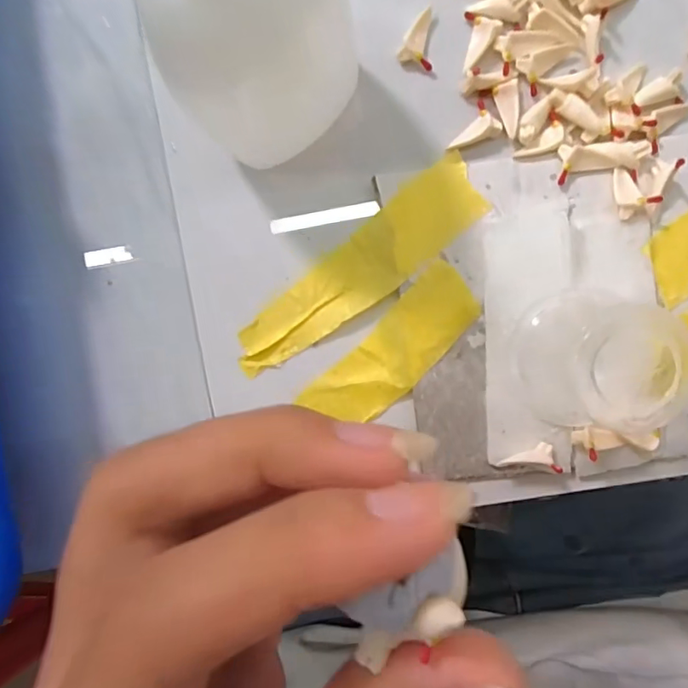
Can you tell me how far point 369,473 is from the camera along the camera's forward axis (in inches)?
3.16

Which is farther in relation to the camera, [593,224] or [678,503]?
[678,503]

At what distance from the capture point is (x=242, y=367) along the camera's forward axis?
0.510 ft

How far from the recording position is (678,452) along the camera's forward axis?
0.147m

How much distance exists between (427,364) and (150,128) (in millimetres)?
106

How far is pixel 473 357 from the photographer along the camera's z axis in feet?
0.486

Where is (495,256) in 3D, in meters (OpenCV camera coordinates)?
(0.042, -0.024, 0.145)

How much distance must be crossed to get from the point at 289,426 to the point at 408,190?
0.294 ft

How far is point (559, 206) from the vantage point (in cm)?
14.4

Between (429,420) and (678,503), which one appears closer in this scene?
(429,420)

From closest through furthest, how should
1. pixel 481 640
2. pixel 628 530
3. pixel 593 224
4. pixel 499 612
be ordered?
pixel 481 640
pixel 593 224
pixel 499 612
pixel 628 530

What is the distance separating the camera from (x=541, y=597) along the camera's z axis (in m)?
0.292

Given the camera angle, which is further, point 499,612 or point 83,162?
point 499,612

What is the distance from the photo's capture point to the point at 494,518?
172 mm

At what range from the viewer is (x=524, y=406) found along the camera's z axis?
0.147 m

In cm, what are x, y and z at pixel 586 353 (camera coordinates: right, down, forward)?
(6.8, 0.3, 14.4)

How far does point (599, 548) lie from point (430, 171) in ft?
0.888

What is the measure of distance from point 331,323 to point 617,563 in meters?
0.267

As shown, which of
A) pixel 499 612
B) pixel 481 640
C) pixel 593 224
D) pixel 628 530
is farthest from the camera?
pixel 628 530

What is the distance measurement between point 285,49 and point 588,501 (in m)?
0.314

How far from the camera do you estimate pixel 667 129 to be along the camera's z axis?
0.145 meters

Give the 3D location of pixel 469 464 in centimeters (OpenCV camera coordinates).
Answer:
(3.7, 3.5, 15.1)

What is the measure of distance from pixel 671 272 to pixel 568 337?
3.4 centimetres
